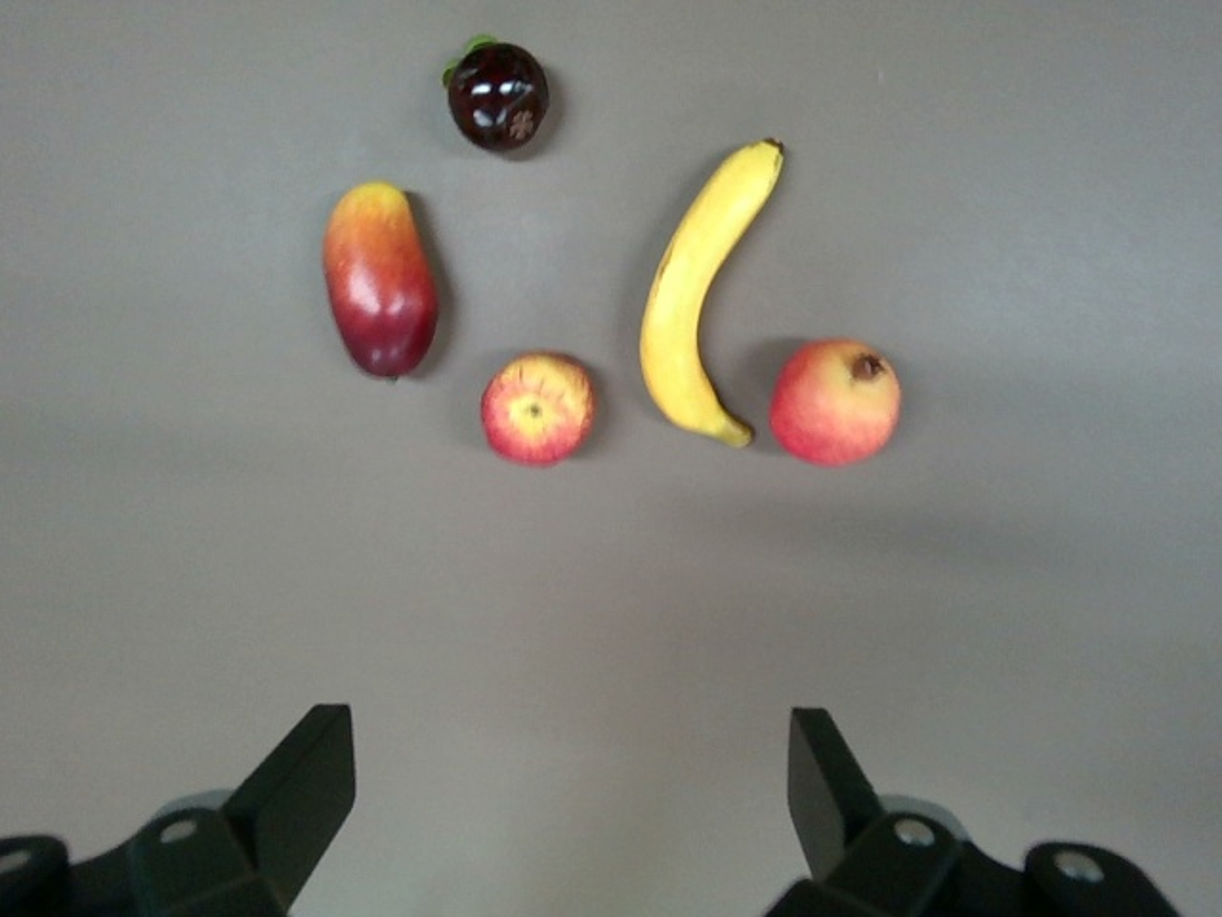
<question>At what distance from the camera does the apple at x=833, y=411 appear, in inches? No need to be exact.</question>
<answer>17 in</answer>
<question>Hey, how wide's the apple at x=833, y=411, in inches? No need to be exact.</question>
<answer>3 in</answer>
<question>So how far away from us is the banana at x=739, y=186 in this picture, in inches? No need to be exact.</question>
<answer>17 in</answer>
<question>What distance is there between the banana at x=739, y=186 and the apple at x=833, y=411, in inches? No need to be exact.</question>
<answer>6 in</answer>
